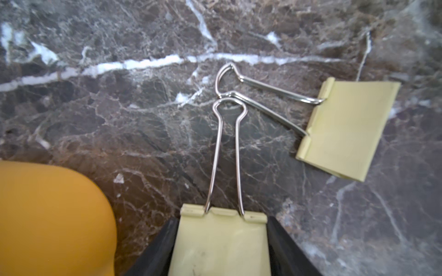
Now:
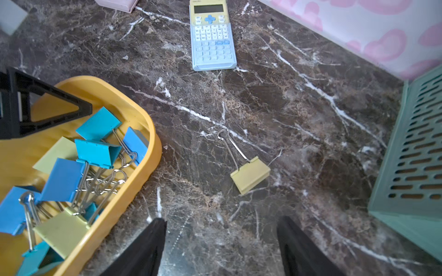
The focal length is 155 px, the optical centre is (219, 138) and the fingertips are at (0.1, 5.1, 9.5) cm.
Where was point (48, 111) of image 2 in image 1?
out of view
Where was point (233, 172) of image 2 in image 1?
[304, 145]
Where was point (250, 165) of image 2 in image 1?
[329, 107]
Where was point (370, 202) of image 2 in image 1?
out of view
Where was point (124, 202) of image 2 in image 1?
out of view
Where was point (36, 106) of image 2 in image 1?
out of view
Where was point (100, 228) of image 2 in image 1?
out of view
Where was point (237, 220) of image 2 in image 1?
[349, 233]
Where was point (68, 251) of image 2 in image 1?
out of view
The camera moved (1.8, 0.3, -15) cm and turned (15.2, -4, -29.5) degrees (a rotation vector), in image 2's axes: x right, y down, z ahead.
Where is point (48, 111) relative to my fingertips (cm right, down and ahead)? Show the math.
In image 1: out of view, so can't triangulate
Estimated depth ≈ 18.9 cm
Right of the camera ≈ -21.0 cm
Down from the camera ≈ -3.0 cm
Offset = (right, down, depth) − fingertips = (-21.0, -3.0, 18.9) − (0.1, 5.1, 9.5) = (-21.1, -8.1, 9.4) cm
Between the fingers? no
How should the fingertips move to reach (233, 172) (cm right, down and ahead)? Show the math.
In image 1: (304, 145)
Lens distortion: small
With the camera's turn undone = (304, 145) rotated by (-15.2, 4, 29.5) degrees = (299, 238)
Shift in x = 299 − 233 = 66 px
Pixels from centre = 299 − 219 = 80 px
Depth = (focal length × move right − pixels from centre × move ahead) ÷ shift = (155 × 1.8 − 80 × (-15)) ÷ 66 = (279 − (-1200)) ÷ 66 = 1479 ÷ 66 = 22.4 cm
Right of the camera ≈ 2.1 cm
Down from the camera ≈ 4.6 cm
Offset = (right, down, depth) − fingertips = (2.1, 4.6, 22.4) − (0.1, 5.1, 9.5) = (2.0, -0.5, 12.9) cm
Between the fingers? no
